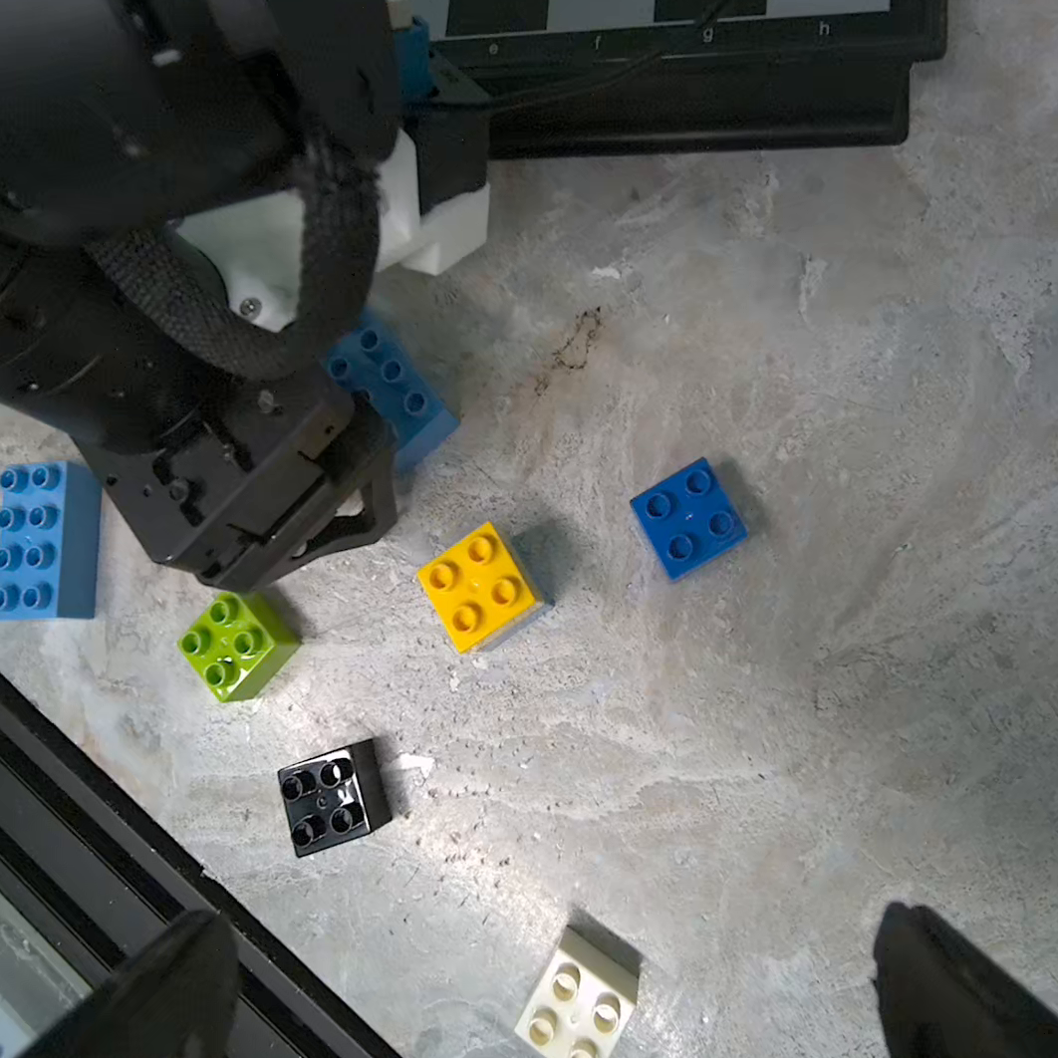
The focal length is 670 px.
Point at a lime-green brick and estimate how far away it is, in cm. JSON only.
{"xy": [237, 645], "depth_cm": 26.1}
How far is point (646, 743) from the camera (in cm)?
25.3
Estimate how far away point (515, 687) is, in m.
0.263
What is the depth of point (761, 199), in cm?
26.5
